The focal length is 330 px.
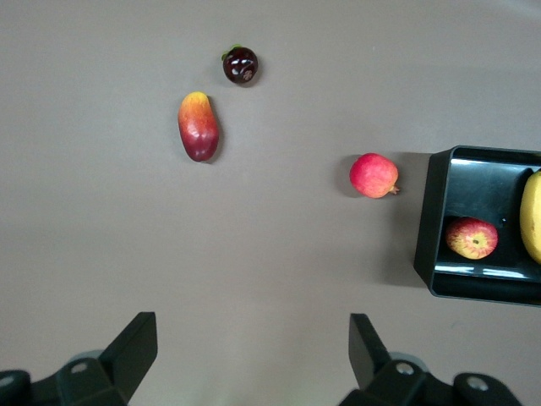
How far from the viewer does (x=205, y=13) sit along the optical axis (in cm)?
58.8

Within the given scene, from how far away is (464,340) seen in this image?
63.9 centimetres

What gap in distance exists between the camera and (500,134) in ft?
1.910

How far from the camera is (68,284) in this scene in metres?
0.682

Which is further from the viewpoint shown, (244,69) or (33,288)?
(33,288)

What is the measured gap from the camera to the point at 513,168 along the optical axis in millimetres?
587

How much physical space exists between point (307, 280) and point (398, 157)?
289 millimetres

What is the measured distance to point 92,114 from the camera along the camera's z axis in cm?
62.7

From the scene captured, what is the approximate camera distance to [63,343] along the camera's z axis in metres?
0.703

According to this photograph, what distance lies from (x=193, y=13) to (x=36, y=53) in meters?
0.312

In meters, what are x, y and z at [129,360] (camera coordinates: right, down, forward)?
(-0.054, 0.058, 0.122)

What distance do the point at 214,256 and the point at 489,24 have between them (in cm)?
64.5

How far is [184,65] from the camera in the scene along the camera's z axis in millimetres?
603

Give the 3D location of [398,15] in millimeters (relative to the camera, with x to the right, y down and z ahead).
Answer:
(218, -333, 566)

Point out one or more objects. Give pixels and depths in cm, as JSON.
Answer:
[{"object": "apple", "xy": [472, 239], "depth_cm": 54.2}, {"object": "box", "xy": [430, 222], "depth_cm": 56.0}]

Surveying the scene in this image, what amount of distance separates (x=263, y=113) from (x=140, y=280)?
415 mm

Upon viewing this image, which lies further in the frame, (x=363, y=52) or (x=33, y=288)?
(x=33, y=288)

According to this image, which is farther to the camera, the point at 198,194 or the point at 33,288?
the point at 33,288
